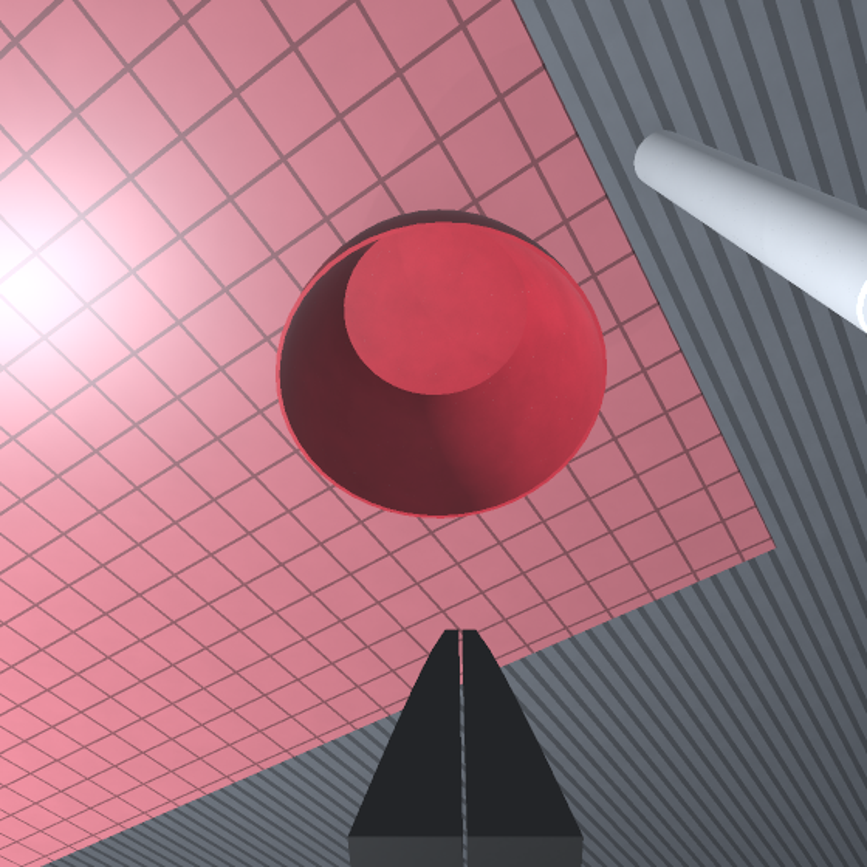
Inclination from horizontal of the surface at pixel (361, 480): 86°
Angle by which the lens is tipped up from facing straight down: 32°
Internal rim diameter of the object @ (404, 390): 0.223 m
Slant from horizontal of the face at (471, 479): 82°
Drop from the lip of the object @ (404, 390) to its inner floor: 0.141 m
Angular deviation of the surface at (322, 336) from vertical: 17°
